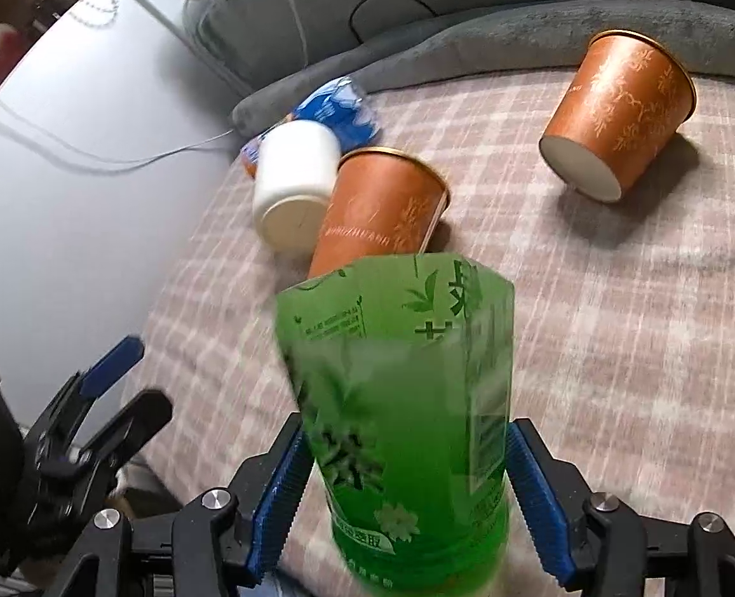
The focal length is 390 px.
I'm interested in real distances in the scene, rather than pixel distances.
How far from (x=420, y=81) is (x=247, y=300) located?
0.869 ft

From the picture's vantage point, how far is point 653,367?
0.435 ft

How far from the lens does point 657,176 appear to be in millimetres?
169

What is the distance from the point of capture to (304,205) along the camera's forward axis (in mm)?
258

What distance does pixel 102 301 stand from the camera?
0.475m

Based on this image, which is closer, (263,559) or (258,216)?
(263,559)

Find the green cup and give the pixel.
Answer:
(404, 419)

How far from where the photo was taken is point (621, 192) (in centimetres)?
15.8

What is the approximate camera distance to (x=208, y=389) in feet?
1.010

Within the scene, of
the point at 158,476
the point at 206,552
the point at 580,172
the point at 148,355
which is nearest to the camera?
the point at 206,552

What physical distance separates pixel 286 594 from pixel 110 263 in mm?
485

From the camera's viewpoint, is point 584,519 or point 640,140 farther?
point 640,140

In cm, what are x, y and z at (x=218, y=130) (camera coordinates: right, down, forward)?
(-24.8, -27.7, 57.1)

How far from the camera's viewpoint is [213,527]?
6.5 centimetres

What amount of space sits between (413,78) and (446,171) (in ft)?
0.492

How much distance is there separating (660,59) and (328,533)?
1.014ft

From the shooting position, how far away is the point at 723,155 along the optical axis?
0.146 m

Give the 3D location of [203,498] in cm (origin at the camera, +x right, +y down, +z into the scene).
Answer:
(-3.8, 4.4, 7.4)
